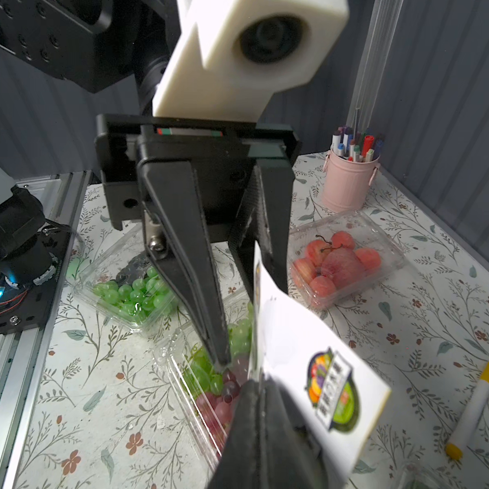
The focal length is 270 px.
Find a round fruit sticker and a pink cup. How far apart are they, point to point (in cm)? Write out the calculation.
Round fruit sticker: at (346, 408), depth ≈ 6.9 cm
Pink cup: at (349, 177), depth ≈ 52.4 cm
Gap across the image ≈ 20.9 cm
Depth gap = 52.4 − 6.9 = 45.5 cm
Total distance = √(gap across the image² + depth gap²) = √(20.9² + 45.5²) = 50.1 cm
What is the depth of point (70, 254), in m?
0.492
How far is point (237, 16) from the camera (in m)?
0.072
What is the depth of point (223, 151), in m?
0.126
